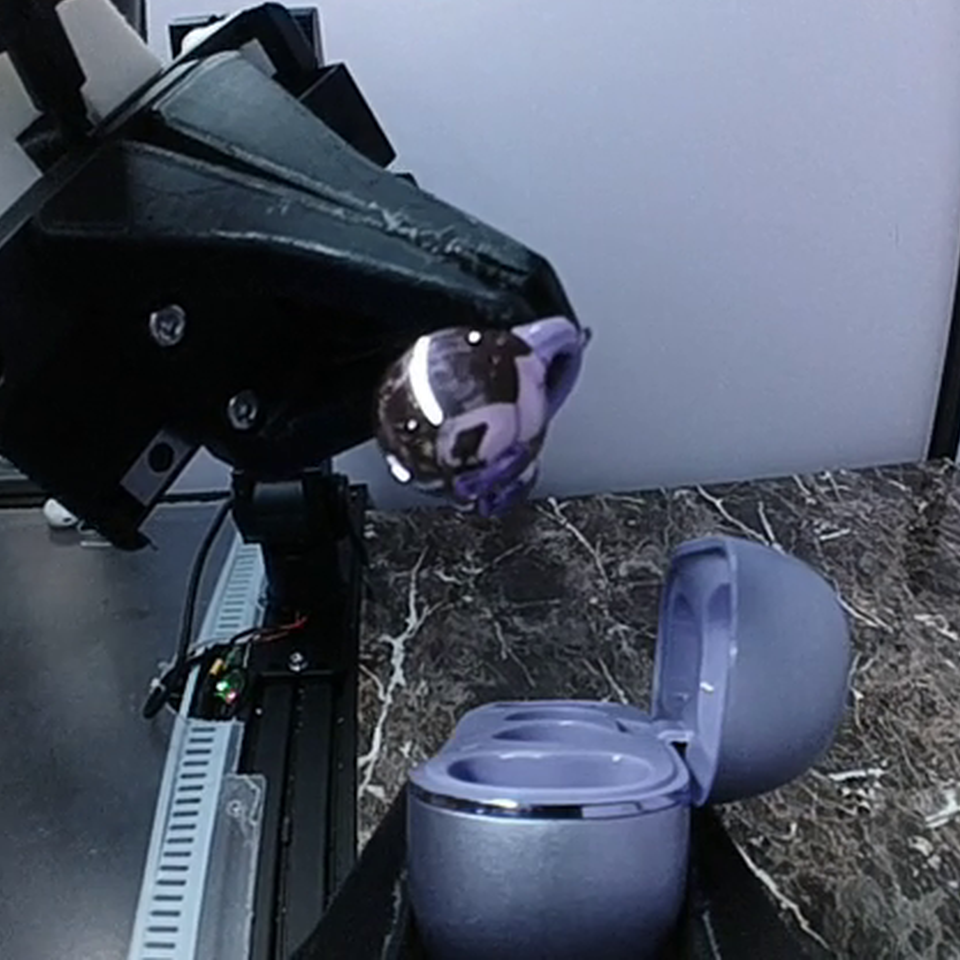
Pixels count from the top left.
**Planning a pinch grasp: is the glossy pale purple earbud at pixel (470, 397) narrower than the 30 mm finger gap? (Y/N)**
Y

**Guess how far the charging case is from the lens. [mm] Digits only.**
59

